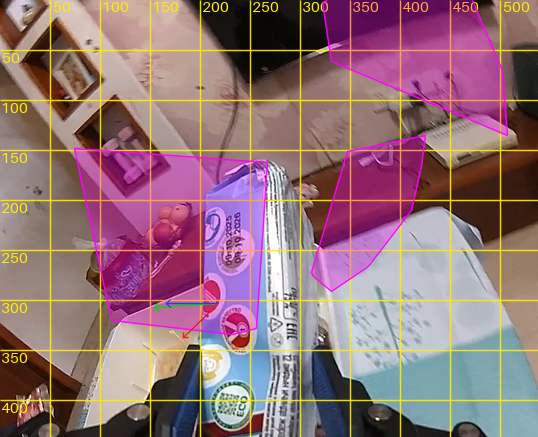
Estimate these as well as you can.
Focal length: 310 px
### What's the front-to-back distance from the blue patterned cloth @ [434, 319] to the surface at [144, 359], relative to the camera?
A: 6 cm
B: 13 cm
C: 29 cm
B: 13 cm

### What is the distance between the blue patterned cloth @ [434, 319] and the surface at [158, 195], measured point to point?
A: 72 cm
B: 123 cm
B: 123 cm

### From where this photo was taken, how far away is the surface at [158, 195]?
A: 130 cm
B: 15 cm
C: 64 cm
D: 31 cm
A: 130 cm

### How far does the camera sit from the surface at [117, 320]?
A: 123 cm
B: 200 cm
B: 200 cm

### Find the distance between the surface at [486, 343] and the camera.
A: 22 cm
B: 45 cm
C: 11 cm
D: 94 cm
A: 22 cm

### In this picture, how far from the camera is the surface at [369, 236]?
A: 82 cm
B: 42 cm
B: 42 cm

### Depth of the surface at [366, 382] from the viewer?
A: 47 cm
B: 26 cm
B: 26 cm

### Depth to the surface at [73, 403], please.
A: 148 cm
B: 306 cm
A: 148 cm

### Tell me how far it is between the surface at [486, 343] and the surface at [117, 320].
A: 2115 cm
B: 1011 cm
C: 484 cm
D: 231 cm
D: 231 cm

